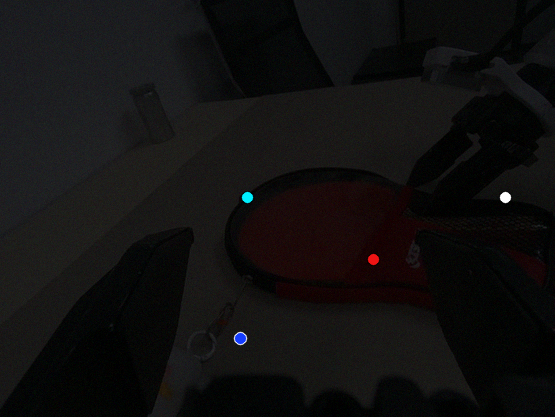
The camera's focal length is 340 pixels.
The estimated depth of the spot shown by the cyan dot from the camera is 39.9cm.
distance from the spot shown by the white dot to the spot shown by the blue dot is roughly 26.6cm
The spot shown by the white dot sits 31.3cm from the camera.
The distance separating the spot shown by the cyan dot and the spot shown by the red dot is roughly 17.7cm.
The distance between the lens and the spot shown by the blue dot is 25.6cm.
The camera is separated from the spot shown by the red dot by 27.4cm.
